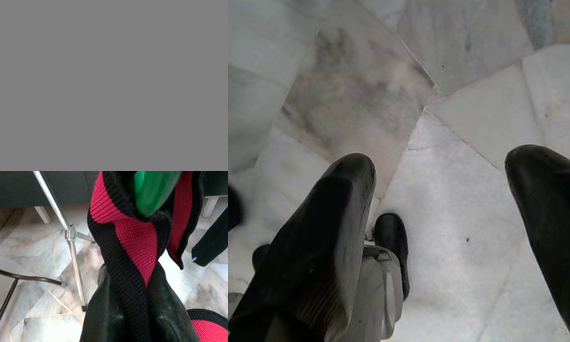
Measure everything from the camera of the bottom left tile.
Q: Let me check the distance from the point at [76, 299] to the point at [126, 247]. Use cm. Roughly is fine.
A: That's roughly 79 centimetres.
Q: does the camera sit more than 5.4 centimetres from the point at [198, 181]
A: yes
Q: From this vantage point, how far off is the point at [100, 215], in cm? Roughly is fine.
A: 6 centimetres or so.
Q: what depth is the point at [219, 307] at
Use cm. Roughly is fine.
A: Looks like 69 centimetres.
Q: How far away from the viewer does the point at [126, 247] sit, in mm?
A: I'd estimate 58 millimetres.
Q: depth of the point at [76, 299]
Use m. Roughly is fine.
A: 0.80 metres.
